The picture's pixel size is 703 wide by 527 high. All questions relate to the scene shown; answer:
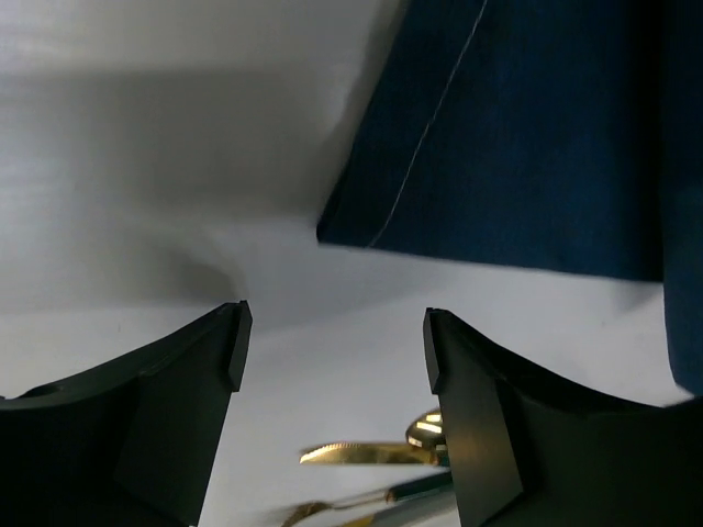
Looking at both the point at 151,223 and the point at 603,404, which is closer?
the point at 603,404

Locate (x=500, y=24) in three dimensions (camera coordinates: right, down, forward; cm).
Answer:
(4.1, -6.8, 11.9)

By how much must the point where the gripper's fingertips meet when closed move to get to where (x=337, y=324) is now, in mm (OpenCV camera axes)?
(0, 7, 30)

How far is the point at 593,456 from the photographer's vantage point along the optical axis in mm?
51

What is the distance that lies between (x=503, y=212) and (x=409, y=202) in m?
0.043

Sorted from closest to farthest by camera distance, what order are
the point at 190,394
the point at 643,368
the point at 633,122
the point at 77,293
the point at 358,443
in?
the point at 190,394 < the point at 77,293 < the point at 633,122 < the point at 358,443 < the point at 643,368

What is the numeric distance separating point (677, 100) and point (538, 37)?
0.225ft

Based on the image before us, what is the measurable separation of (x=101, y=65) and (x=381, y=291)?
11.8cm

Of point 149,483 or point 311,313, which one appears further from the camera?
point 311,313

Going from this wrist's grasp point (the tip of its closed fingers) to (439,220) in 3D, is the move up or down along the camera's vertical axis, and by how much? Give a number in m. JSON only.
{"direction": "up", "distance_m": 0.034}

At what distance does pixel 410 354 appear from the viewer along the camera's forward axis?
21.5cm

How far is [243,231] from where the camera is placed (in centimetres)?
13.4

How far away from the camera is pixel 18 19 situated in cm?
8.5

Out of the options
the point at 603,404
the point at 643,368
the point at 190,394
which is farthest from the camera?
the point at 643,368

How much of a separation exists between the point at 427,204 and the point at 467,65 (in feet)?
0.150

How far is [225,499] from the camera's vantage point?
0.248m

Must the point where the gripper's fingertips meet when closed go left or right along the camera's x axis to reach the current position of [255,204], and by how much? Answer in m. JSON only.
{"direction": "left", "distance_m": 0.023}

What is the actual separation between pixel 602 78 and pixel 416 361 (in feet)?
0.479

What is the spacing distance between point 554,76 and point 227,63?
0.328ft

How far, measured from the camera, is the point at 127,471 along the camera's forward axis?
7.7 centimetres

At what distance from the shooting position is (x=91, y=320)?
0.136 m

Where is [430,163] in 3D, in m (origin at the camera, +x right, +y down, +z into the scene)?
(0.026, -0.034, 0.140)

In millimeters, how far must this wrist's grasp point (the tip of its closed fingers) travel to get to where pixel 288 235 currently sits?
32

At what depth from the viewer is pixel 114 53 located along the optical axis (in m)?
0.094

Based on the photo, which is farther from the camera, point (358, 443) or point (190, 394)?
point (358, 443)

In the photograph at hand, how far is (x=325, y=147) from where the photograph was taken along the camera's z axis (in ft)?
0.413

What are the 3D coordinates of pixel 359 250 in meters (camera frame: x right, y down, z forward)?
(0.003, -0.006, 0.155)
